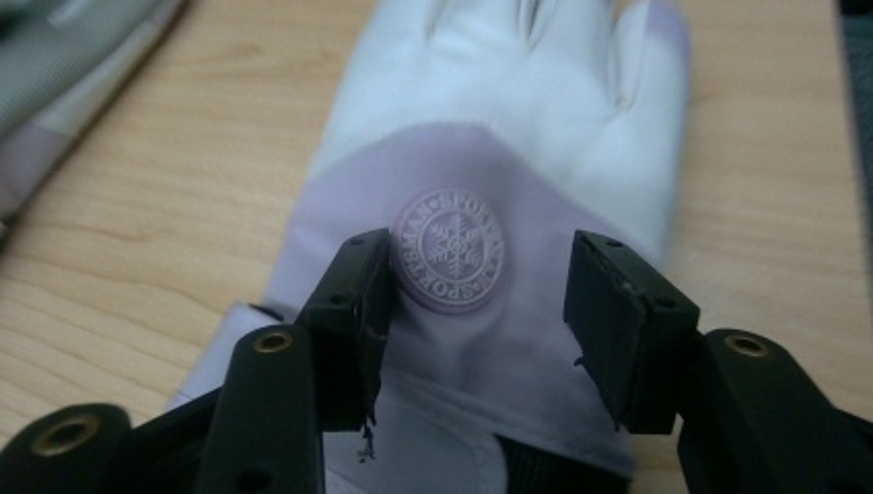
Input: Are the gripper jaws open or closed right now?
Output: Open
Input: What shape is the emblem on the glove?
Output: It's round, like a flat disc.
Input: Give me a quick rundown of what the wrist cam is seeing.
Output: A white and pale purple glove is lying on a light wood-grain surface, between two black gripper fingers. Part of another grey and purple item shows at the upper left. The picture is a bit blurry.
Input: Please check if the round snowflake badge at pixel (449, 250)'s width goes beyond 1 centimeter. Reply YES or NO.
Output: YES
